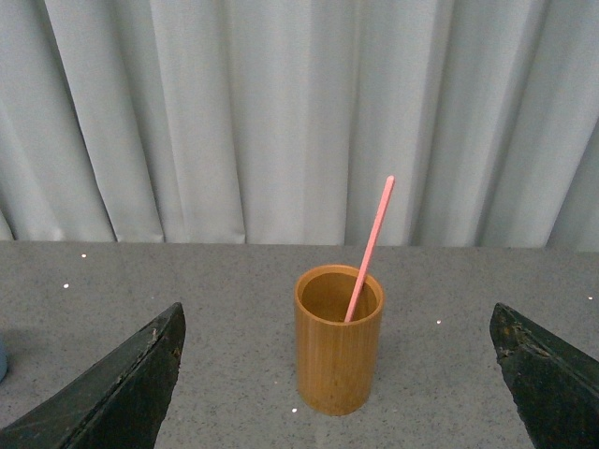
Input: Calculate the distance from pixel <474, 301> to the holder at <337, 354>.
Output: It comes to 28.5 cm.
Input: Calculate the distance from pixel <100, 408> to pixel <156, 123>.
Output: It comes to 55.6 cm.
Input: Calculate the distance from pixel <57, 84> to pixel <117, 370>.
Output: It comes to 58.2 cm.
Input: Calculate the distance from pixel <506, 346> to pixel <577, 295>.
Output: It comes to 56.1 cm.
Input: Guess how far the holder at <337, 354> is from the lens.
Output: 32.6 cm.
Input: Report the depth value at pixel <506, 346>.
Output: The depth is 9.2 cm.
